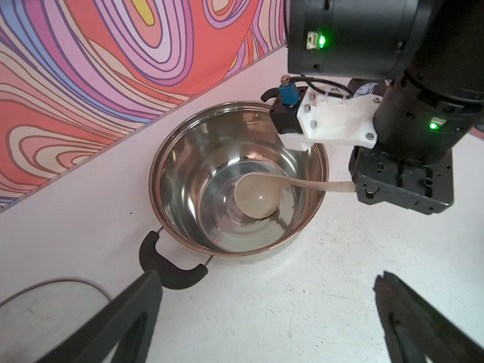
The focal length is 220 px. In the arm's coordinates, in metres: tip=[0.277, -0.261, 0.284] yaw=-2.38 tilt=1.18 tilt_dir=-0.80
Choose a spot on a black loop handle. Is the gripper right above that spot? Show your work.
Black loop handle: pixel (177, 278)
Where the gripper would land: (270, 340)
Gap right in the picture ≈ -0.100 m
Gap up in the picture ≈ 0.043 m
Picture right, in the arm's axes = (cos(yaw), sin(yaw)) = (cos(-2.38), sin(-2.38)) = (-0.724, -0.690)
Picture up, in the arm's axes = (-sin(yaw), cos(yaw)) = (0.690, -0.724)
Move = gap right * picture right + gap up * picture up = -0.100 * (-0.724, -0.690) + 0.043 * (0.690, -0.724) = (0.102, 0.038) m
Goal = tip + move = (0.277, -0.261) + (0.102, 0.038) = (0.379, -0.223) m
Length of the move = sqrt(0.102^2 + 0.038^2) = 0.109 m
Lined up (within 0.02 m)? 0.109 >= 0.02, so no
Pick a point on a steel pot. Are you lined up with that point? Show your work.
Steel pot: pixel (226, 142)
Where the gripper would land: (270, 340)
Gap right in the picture ≈ -0.084 m
Gap up in the picture ≈ 0.279 m
Picture right, in the arm's axes = (cos(yaw), sin(yaw)) = (cos(-2.38), sin(-2.38)) = (-0.724, -0.690)
Picture up, in the arm's axes = (-sin(yaw), cos(yaw)) = (0.690, -0.724)
Move = gap right * picture right + gap up * picture up = -0.084 * (-0.724, -0.690) + 0.279 * (0.690, -0.724) = (0.253, -0.144) m
Goal = tip + move = (0.277, -0.261) + (0.253, -0.144) = (0.530, -0.405) m
Length of the move = sqrt(0.253^2 + (-0.144)^2) = 0.291 m
Lined up (within 0.02 m)? 0.291 >= 0.02, so no
